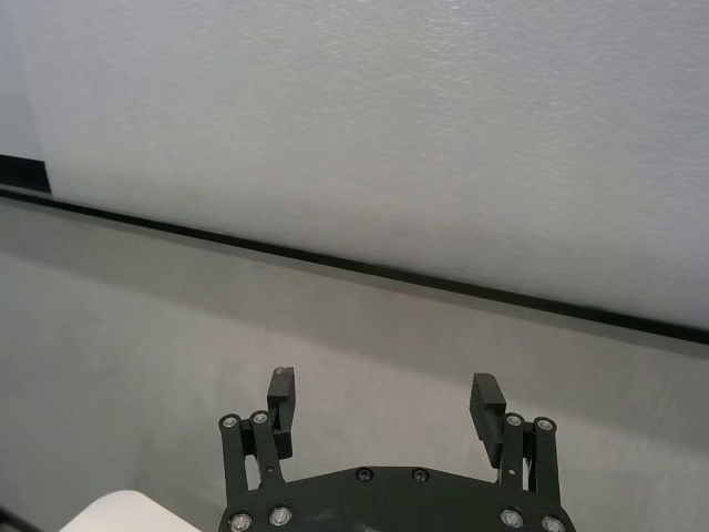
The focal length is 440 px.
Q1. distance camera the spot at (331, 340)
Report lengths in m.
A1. approximately 0.519 m

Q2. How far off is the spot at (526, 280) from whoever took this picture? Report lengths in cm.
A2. approximately 35.8 cm

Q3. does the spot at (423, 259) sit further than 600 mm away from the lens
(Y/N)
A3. N

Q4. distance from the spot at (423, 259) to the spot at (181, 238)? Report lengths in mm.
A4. approximately 364 mm

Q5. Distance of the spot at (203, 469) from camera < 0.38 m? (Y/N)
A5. N

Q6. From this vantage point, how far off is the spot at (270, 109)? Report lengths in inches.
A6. approximately 16.9 in

